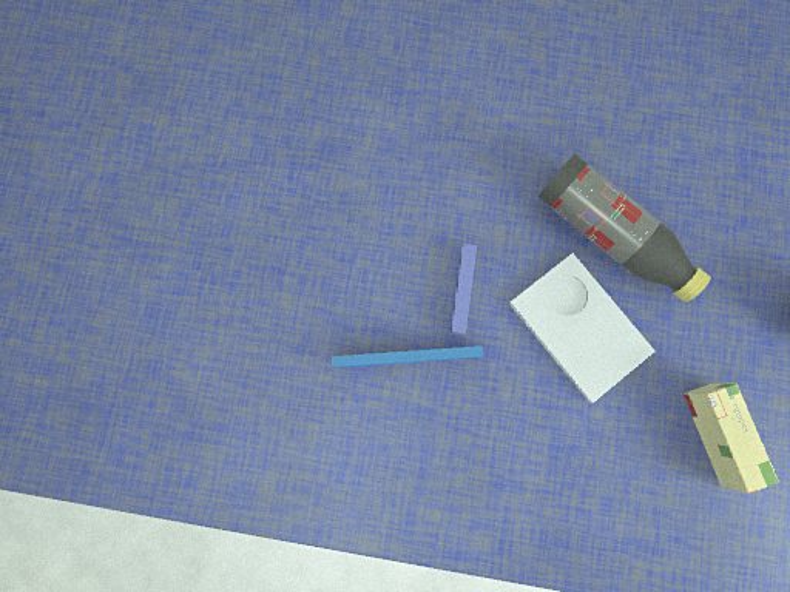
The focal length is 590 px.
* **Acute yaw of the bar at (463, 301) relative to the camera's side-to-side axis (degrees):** 81 degrees
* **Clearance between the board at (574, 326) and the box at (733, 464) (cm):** 4.5 cm
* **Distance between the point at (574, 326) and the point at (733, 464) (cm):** 16.7 cm
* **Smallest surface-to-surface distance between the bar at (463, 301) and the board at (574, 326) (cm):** 3.7 cm
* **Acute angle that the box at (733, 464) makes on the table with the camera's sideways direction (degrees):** 71 degrees
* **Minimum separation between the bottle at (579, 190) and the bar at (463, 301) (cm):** 7.1 cm
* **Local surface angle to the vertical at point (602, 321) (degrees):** 90 degrees
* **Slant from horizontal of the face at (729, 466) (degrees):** 89 degrees
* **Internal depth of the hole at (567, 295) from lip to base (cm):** 0.4 cm
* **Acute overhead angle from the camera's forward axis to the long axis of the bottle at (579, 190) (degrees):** 53 degrees
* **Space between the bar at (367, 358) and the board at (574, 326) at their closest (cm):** 4.7 cm
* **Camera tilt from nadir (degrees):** 9 degrees
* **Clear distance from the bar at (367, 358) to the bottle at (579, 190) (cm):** 13.7 cm
